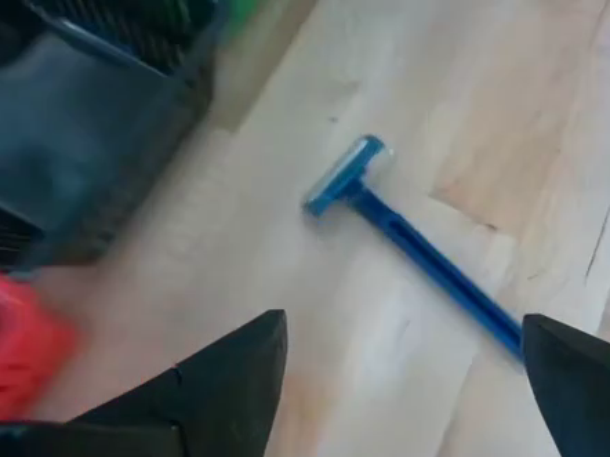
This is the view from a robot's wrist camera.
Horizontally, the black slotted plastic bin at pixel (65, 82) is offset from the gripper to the left.
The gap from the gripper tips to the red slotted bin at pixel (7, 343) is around 0.12m.
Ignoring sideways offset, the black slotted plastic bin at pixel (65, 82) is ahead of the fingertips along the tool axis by 0.11m.
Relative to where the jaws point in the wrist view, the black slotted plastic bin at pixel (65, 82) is 0.06m up.
